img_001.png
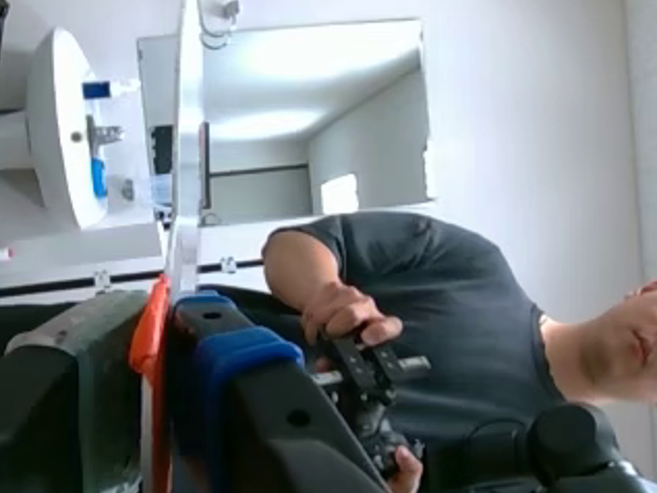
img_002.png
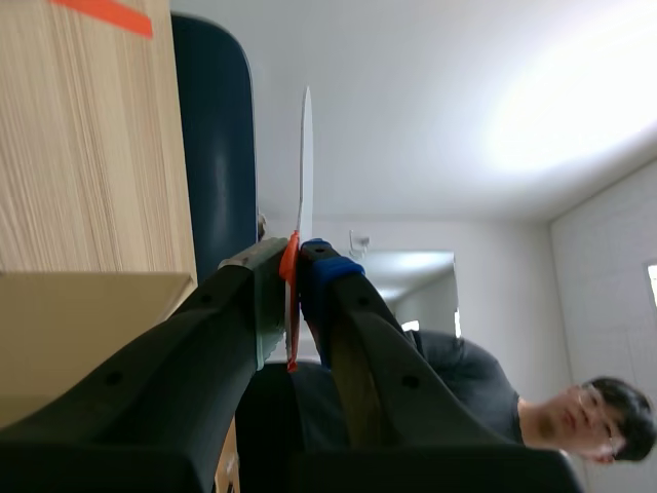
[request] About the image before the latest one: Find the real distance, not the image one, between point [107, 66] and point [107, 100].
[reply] Just about 0.3 ft.
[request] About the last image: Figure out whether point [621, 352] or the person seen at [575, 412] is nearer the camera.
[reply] That would be the person seen at [575, 412].
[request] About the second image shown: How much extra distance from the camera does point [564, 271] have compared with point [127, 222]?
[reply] My estimate is 7.1 ft.
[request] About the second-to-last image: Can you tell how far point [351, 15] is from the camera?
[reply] The depth is 8.5 ft.
